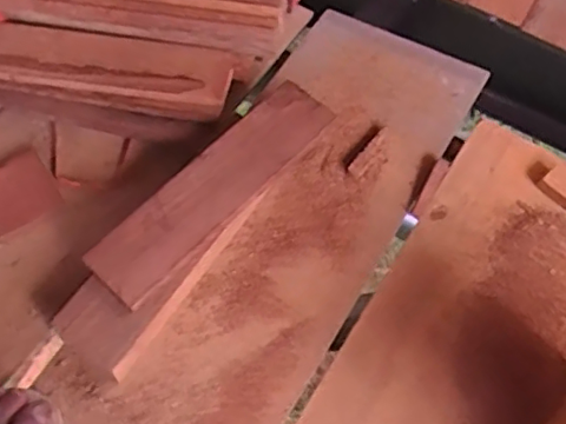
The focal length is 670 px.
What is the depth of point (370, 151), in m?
0.668
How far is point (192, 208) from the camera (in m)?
0.594
